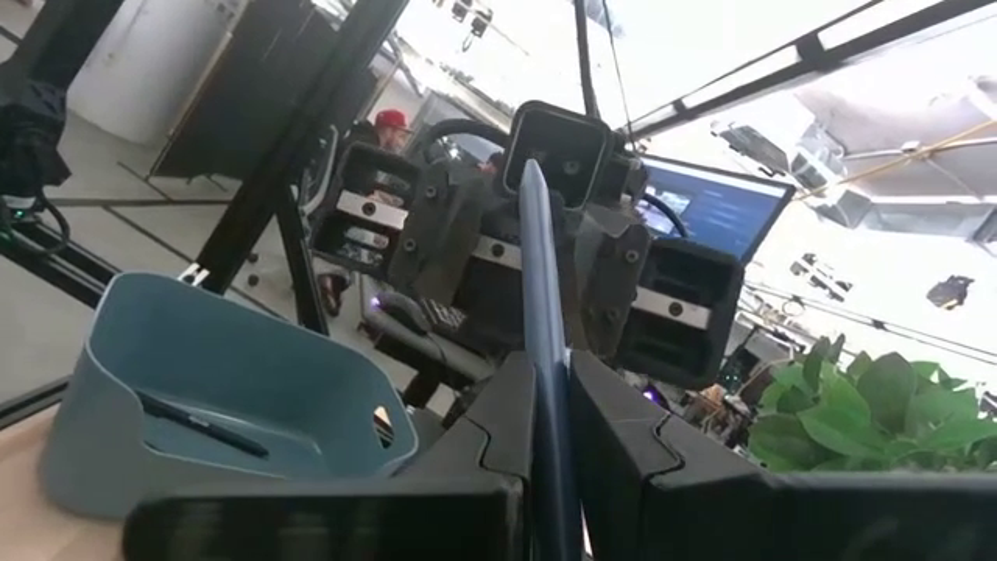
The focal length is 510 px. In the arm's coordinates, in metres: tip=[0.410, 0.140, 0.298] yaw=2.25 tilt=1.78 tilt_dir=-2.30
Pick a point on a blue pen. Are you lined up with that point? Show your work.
Blue pen: pixel (538, 296)
Spot straight below the gripper: (548, 369)
Gap right in the image ≈ -0.010 m
Gap up in the image ≈ 0.008 m
Image right, in the arm's axes = (cos(yaw), sin(yaw)) = (cos(2.25), sin(2.25)) = (-0.628, 0.778)
Image up, in the arm's axes = (-sin(yaw), cos(yaw)) = (-0.778, -0.628)
Move = gap right * image right + gap up * image up = -0.010 * (-0.628, 0.778) + 0.008 * (-0.778, -0.628) = (0.000, -0.013) m
Goal = tip + move = (0.410, 0.140) + (0.000, -0.013) = (0.410, 0.127) m
Length of the move = sqrt(0.000^2 + (-0.013)^2) = 0.013 m
Lined up (within 0.02 m)? 0.013 < 0.02, so yes
